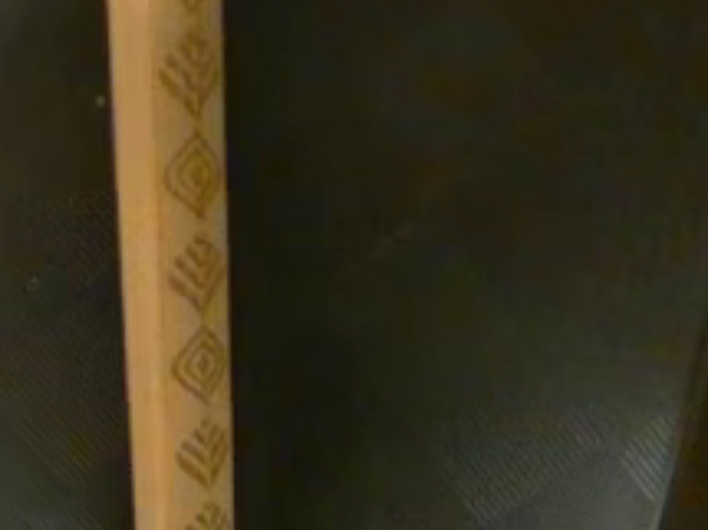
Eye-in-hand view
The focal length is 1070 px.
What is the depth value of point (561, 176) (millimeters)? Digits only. 88
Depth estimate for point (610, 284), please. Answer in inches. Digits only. 3.6
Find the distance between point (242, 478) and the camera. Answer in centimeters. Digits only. 8.9
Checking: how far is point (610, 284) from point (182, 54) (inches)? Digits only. 1.5
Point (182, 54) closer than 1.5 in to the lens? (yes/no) no
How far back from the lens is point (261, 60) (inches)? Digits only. 3.2
